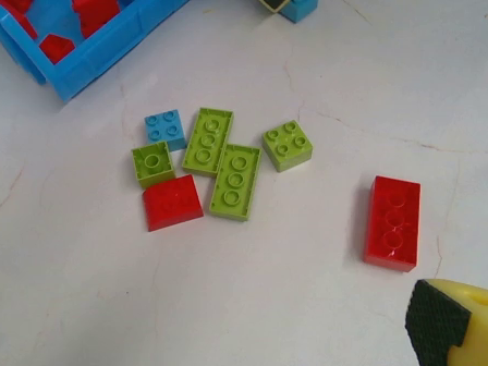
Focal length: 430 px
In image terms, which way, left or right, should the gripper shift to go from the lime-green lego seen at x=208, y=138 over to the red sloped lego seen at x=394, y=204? right
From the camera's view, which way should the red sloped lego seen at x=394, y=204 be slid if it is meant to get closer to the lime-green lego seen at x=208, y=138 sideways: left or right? left
